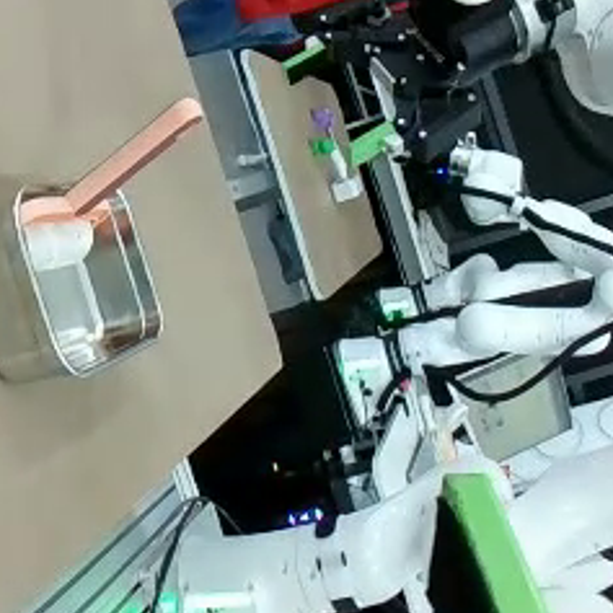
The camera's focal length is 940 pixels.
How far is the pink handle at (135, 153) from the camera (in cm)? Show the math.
Physical span ≈ 11.1 cm
Edge pixels: (70, 208), (198, 103)
Span in the image = √((198 - 70)² + (208 - 103)²) = 166 px
Depth = focal length · physical span / span in the image = 940 · 11.1 / 166 = 62.9 cm
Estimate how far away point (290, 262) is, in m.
2.053
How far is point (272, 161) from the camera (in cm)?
203.8
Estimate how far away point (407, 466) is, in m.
2.334
